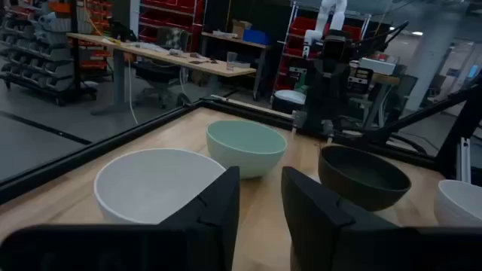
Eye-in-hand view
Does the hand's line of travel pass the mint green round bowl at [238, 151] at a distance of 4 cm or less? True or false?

false

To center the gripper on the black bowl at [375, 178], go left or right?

right

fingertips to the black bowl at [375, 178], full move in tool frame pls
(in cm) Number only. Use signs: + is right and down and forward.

24.1, 17.3, 31.2

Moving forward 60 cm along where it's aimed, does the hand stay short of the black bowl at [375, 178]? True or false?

false

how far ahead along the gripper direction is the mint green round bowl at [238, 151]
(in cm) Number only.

25.7

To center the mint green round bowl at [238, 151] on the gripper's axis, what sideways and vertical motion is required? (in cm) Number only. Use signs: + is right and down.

-1.8, 9.5

